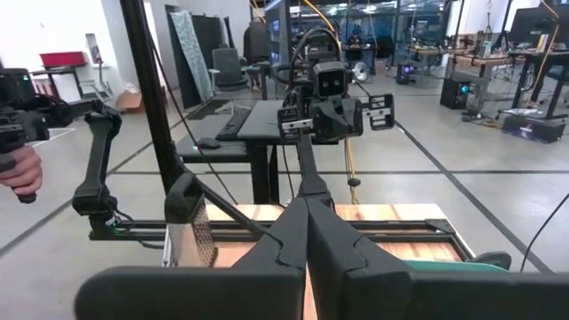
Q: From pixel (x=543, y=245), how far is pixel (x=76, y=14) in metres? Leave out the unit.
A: 7.0
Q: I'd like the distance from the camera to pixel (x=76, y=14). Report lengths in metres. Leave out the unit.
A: 5.0
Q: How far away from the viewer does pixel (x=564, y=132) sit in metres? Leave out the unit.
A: 3.6
